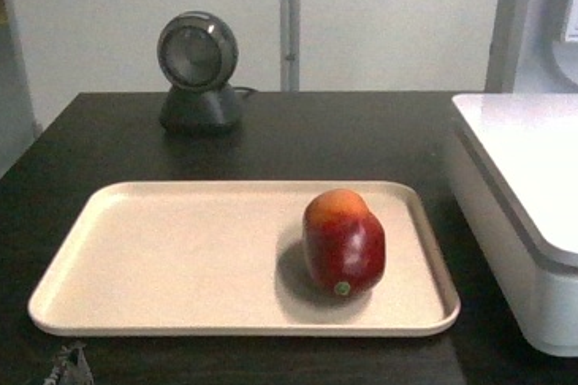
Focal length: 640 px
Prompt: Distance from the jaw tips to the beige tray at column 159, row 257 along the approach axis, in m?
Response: 0.360 meters forward.

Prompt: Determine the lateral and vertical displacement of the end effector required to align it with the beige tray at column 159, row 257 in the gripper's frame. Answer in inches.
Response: It's 4.4 inches left and 8.3 inches down.

